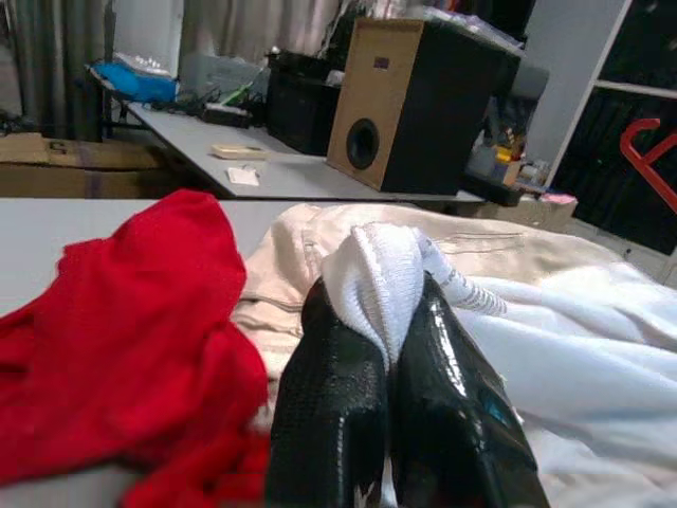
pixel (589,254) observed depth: 0.35 m
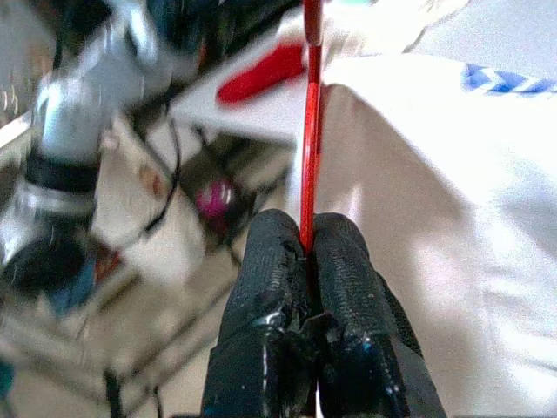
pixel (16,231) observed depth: 0.28 m
